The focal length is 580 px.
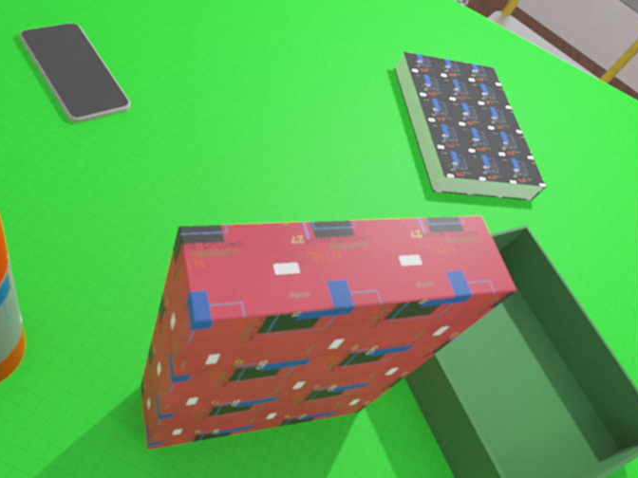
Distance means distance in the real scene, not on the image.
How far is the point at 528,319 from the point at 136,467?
1.583ft

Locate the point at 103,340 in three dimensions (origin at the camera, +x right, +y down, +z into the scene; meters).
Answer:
(-0.202, 0.096, 0.534)

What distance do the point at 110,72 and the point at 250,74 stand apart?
0.615 feet

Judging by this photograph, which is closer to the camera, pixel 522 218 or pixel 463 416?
pixel 463 416

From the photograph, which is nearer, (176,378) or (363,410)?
(176,378)

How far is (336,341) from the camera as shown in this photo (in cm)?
37.0

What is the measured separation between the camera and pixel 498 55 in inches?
40.76

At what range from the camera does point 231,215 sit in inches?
25.92

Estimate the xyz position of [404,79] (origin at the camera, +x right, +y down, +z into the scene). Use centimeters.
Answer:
(13.0, -24.3, 88.2)

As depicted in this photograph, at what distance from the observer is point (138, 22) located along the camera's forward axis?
0.781m

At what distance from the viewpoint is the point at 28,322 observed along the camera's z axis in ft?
1.706

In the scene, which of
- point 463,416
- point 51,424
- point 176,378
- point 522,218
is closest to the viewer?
point 176,378

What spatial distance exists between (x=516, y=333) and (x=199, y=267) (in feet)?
1.659

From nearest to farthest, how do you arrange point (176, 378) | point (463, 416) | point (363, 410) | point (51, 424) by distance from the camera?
point (176, 378) → point (51, 424) → point (463, 416) → point (363, 410)

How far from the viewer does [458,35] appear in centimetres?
102.8

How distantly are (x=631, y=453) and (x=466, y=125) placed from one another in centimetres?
46.4

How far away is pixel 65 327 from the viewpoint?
528 mm

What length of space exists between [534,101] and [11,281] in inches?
34.25

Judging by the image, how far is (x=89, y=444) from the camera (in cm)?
48.3

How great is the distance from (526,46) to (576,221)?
1.319ft

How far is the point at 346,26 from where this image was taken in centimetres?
93.3

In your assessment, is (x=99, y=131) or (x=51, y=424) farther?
(x=99, y=131)

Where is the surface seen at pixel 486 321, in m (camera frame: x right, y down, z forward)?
(0.199, 0.098, 0.694)
